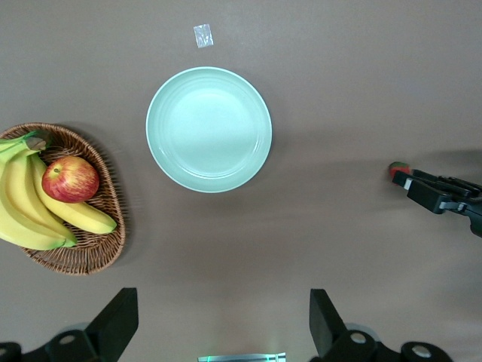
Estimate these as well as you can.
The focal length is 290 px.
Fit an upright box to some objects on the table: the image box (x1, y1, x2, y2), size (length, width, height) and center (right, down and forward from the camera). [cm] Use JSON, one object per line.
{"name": "turquoise plate", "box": [146, 67, 272, 193], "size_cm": [19.1, 19.1, 2.0], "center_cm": [-5.2, -7.8, 47.4]}

